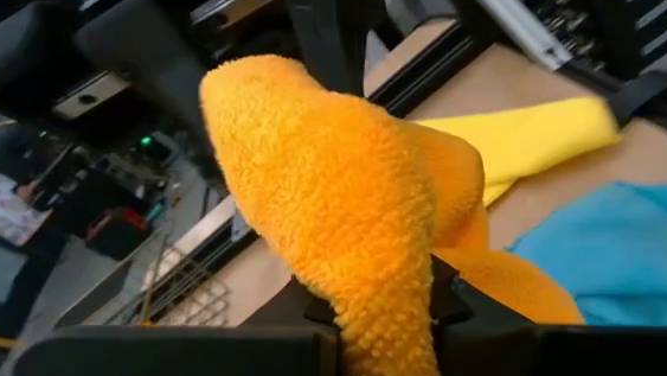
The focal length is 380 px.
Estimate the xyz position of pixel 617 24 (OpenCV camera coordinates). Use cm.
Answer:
(35.0, -20.2, 46.5)

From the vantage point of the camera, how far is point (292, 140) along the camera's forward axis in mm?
74

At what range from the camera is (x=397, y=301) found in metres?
0.062

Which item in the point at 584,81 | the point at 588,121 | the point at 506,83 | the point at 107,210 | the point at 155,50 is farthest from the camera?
the point at 107,210

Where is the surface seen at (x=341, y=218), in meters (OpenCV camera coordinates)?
(0.001, 0.005, 0.068)

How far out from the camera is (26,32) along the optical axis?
12.0 cm

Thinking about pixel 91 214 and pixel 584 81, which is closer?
pixel 584 81

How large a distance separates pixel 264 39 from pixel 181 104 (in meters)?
0.050

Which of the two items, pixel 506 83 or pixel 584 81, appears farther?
pixel 506 83

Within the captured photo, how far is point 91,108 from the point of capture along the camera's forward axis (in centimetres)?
14.1

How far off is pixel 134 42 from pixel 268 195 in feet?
0.265

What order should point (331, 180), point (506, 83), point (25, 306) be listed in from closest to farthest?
point (331, 180) < point (506, 83) < point (25, 306)

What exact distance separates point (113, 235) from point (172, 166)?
114.9 centimetres

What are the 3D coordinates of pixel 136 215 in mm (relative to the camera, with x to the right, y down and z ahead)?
(-1868, 257, 3634)

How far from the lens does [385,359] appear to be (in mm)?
59

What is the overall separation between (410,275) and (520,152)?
0.999ft

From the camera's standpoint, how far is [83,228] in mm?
3852

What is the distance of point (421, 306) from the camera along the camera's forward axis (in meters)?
0.062

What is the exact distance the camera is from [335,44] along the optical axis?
0.112 metres

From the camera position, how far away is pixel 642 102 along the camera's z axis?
0.940 ft

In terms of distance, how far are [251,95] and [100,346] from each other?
2.31 inches

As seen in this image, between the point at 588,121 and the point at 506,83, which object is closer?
the point at 588,121

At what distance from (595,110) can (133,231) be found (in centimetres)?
387.6
